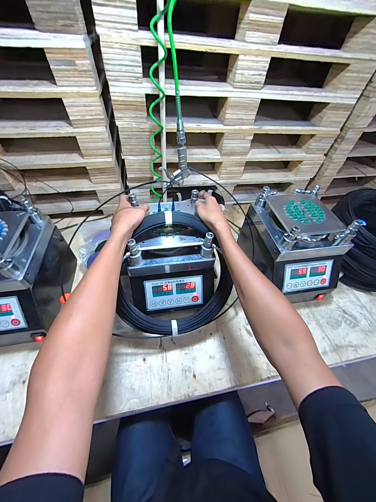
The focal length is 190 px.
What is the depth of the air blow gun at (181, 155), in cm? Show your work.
Edge pixels: (177, 119), (186, 178)
Actual size: about 17.1 cm
Size in the image = sqrt((186 - 177)^2 + (178 - 119)^2) = 60 px
Distance from the camera = focal length * actual size / size in the image = 190 * 17.1 / 60 = 54.2 cm
